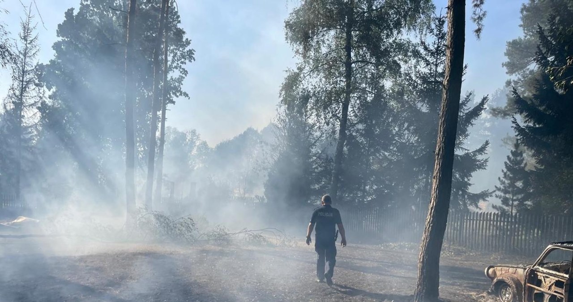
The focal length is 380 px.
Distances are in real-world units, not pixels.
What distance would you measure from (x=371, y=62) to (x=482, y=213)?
8.42 meters

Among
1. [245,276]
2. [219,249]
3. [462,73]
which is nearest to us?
[462,73]

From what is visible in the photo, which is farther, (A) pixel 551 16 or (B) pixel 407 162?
(B) pixel 407 162

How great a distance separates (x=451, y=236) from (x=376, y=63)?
862cm

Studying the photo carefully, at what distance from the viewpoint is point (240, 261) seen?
11.0m

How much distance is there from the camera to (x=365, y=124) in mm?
22156

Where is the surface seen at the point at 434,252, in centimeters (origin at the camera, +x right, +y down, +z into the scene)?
(274, 187, 702)

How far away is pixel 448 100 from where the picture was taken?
715 centimetres

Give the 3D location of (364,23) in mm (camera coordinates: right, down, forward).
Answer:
(3699, -6086, 18094)

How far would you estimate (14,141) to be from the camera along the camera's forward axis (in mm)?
33562

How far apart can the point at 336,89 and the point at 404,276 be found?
10515 mm

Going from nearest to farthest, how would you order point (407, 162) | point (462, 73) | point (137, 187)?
point (462, 73), point (407, 162), point (137, 187)

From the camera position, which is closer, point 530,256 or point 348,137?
point 530,256

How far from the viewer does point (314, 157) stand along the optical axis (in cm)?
2498

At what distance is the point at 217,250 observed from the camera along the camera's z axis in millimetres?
12820

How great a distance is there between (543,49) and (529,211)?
6.94 metres

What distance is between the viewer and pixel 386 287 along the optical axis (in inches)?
335

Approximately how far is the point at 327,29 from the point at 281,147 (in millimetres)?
9810

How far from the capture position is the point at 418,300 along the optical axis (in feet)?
23.0

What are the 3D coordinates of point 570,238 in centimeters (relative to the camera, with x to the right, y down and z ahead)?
(1005, 309, 1342)

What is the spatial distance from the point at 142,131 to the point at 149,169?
14.5m

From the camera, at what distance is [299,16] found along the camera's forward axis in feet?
62.6

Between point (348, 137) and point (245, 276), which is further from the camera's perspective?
point (348, 137)
